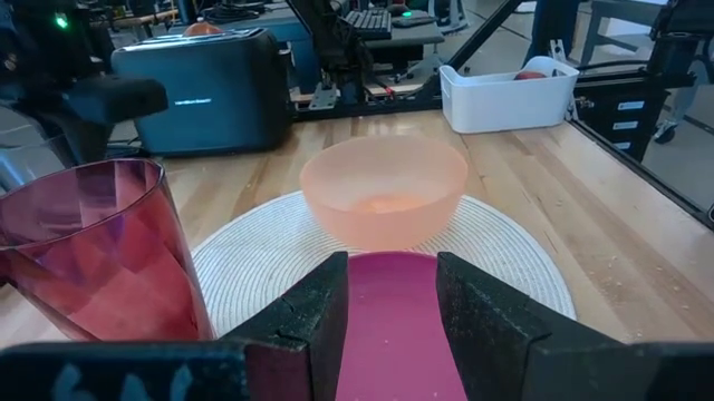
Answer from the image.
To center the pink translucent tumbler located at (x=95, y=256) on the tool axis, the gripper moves 0.14 metres to the left and 0.03 metres down.
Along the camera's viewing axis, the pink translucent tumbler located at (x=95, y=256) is 0.17 metres out.
